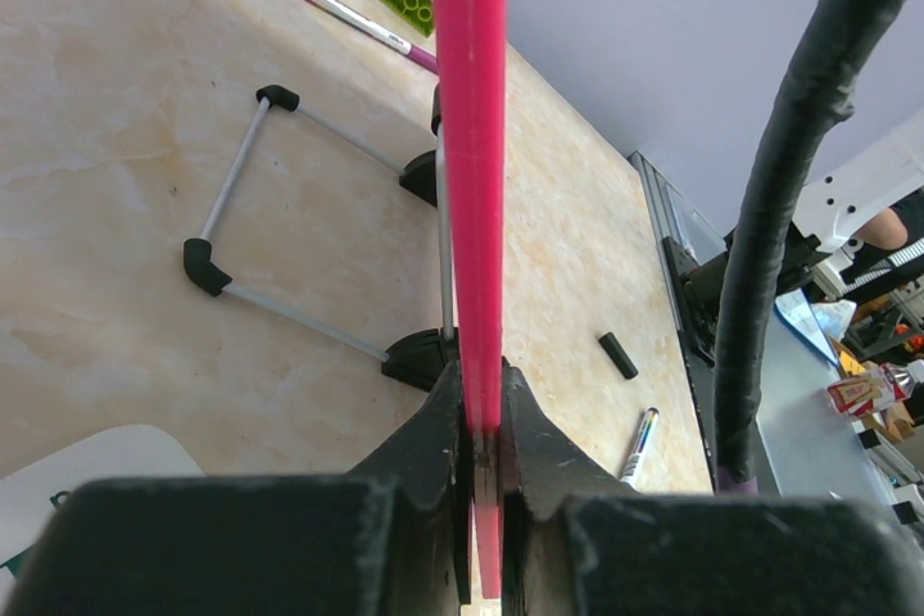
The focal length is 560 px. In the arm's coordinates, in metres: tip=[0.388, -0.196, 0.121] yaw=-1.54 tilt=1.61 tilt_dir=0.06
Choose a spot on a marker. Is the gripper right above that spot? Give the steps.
Marker: pixel (420, 57)
Going straight down, the gripper lands at: (307, 511)
Error right in the image ~ 0.006 m
Error up in the image ~ 0.408 m
Image right, in the arm's axes = (cos(yaw), sin(yaw)) = (cos(-1.54), sin(-1.54)) = (0.031, -1.000)
Image up, in the arm's axes = (-sin(yaw), cos(yaw)) = (1.000, 0.031)
Move = error right * image right + error up * image up = 0.006 * (0.031, -1.000) + 0.408 * (1.000, 0.031) = (0.408, 0.007) m
Target = tip + move = (0.388, -0.196) + (0.408, 0.007) = (0.796, -0.189) m
Distance to move = sqrt(0.408**2 + 0.007**2) = 0.408 m
Lined up (within 0.02 m)? 0.408 >= 0.02, so no
